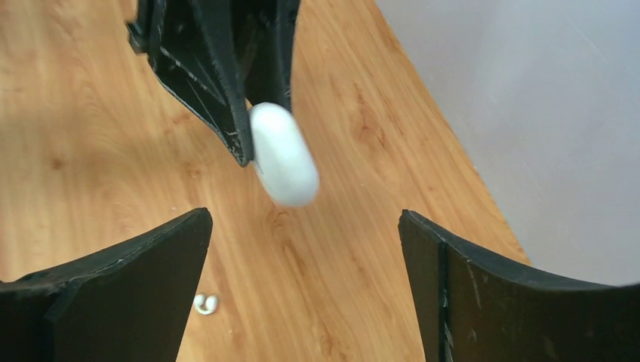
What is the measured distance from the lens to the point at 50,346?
2.40 inches

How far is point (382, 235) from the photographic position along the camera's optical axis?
472 mm

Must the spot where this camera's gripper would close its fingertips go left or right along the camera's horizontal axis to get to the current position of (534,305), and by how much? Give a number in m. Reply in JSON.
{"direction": "right", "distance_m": 0.043}

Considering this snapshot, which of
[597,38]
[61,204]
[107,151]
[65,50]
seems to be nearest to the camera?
[597,38]

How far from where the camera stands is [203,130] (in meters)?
0.480

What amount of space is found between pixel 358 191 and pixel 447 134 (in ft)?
0.672

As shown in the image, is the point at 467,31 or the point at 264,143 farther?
the point at 467,31

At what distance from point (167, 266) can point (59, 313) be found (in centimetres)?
4.3

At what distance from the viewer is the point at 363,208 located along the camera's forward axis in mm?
482

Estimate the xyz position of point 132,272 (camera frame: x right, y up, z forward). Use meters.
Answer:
(-0.048, -0.025, 0.084)

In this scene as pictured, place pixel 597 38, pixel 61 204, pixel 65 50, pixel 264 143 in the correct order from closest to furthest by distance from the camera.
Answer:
pixel 264 143 → pixel 597 38 → pixel 61 204 → pixel 65 50

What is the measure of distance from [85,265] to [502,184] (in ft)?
1.813

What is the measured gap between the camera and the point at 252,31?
0.635 ft

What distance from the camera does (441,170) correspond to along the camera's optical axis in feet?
1.753

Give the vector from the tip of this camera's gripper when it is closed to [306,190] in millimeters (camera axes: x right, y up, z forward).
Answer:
(0, 11, 42)

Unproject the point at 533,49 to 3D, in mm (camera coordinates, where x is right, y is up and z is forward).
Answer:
(276, 165, 408)

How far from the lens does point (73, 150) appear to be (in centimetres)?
43.2

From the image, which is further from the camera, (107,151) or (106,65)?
(106,65)

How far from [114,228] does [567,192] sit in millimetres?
586

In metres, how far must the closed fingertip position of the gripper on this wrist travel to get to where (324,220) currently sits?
0.318

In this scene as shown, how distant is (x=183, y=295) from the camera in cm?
11.5

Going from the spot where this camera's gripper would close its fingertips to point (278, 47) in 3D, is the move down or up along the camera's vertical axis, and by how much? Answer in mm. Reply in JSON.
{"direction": "up", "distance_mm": 94}

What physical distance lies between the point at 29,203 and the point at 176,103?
224 mm

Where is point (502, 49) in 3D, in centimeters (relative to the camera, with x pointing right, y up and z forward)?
(25.7, 18.0, 44.5)

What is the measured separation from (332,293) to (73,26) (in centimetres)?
56.6

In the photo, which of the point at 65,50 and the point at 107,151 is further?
the point at 65,50

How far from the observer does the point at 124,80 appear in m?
0.485
